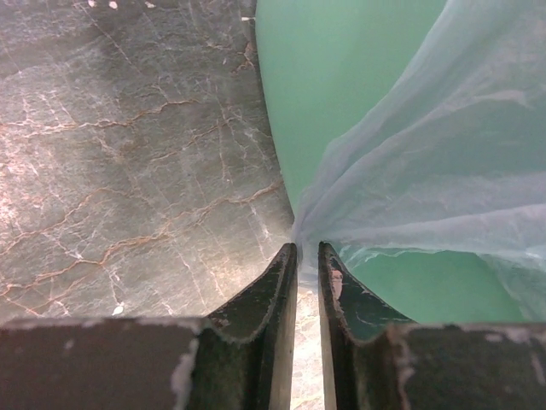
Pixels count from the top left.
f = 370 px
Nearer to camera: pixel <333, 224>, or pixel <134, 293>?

Pixel <333, 224>

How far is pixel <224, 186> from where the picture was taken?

About 18.9 centimeters

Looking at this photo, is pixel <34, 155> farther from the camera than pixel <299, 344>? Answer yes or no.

No

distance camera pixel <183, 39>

About 16.5 centimeters

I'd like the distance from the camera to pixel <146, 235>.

About 17.8 centimeters

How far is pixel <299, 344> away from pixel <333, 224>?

About 11.6 centimeters

